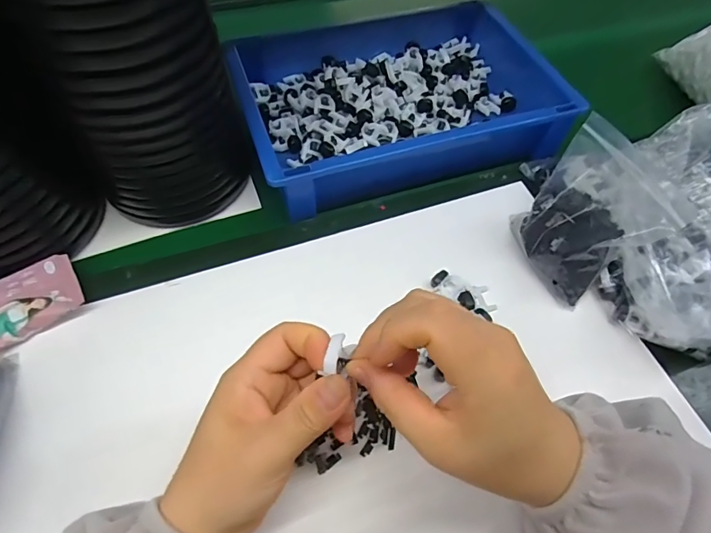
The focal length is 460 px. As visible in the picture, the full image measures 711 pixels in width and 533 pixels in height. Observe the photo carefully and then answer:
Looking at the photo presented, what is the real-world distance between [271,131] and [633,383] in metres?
0.387

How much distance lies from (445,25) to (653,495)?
0.517 metres

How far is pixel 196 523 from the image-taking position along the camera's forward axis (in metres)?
0.218

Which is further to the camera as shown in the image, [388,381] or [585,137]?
[585,137]

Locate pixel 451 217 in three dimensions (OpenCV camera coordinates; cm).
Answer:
(10.2, -5.2, 48.4)

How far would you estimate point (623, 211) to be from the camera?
14.12 inches

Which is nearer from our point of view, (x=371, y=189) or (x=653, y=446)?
(x=653, y=446)

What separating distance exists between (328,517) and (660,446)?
0.194 meters

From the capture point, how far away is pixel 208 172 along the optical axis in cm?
41.4

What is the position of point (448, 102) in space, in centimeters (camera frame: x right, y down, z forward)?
(10.0, -17.7, 49.1)

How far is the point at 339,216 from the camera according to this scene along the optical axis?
1.368 feet

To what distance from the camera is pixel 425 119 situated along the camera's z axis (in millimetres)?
464

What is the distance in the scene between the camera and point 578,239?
13.89 inches

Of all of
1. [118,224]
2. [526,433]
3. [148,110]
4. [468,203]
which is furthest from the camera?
[468,203]

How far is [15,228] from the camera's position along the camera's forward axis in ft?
1.183

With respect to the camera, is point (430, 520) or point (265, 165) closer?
point (430, 520)

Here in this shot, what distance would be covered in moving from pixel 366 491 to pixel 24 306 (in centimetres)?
27.6

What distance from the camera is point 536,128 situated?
1.423 ft

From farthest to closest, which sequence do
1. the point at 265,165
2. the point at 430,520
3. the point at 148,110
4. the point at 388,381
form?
the point at 265,165 → the point at 148,110 → the point at 430,520 → the point at 388,381

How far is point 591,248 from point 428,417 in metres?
0.211

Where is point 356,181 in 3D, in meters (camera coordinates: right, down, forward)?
(0.001, -0.079, 0.422)

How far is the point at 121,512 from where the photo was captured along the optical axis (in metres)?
0.232

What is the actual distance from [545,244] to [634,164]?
0.085 meters
